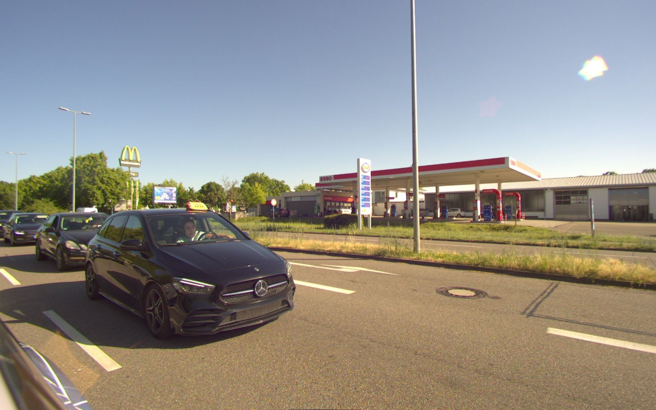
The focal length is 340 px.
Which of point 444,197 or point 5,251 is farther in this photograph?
point 444,197

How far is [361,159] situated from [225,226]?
87.0 feet

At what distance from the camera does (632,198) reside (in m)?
42.8

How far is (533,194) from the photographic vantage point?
163 ft

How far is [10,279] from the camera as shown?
778 centimetres

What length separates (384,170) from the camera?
39.2m

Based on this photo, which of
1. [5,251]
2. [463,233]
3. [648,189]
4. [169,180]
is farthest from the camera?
[169,180]

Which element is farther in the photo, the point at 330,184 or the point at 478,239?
the point at 330,184

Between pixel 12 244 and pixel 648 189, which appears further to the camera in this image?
pixel 648 189

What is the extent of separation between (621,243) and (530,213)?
120 ft

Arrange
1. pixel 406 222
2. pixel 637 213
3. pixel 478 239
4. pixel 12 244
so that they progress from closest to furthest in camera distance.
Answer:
pixel 12 244
pixel 478 239
pixel 406 222
pixel 637 213

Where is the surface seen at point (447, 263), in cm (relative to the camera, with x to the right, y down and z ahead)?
(311, 145, 852)

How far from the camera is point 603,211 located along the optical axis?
44.4m

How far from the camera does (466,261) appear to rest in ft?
27.6

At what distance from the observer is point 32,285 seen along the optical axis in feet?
23.2

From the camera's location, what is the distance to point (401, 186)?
5002cm

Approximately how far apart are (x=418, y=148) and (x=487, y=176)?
109ft

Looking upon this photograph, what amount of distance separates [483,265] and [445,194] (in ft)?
173

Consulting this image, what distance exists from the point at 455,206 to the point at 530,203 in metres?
11.0

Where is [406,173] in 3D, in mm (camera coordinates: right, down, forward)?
(9166, -3279, 37483)

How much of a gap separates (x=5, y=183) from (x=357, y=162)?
60736 mm

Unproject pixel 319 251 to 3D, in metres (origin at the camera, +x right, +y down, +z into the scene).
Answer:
(-0.11, 1.54, 11.27)

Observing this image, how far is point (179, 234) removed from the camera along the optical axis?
5986 millimetres
